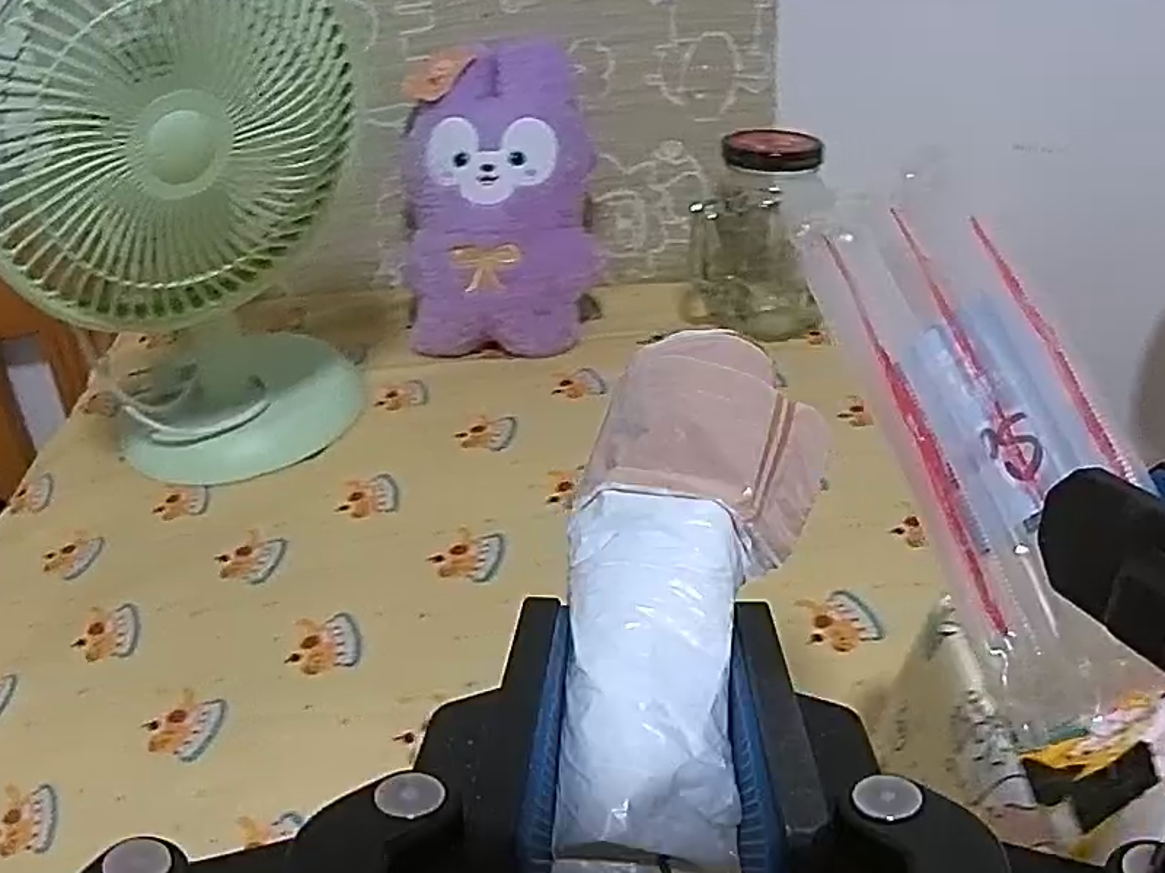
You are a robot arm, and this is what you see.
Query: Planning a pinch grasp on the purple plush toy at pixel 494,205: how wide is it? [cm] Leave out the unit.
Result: 12.4
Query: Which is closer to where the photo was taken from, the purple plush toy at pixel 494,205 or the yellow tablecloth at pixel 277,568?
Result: yellow tablecloth
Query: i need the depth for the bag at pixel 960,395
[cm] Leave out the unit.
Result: 14.1
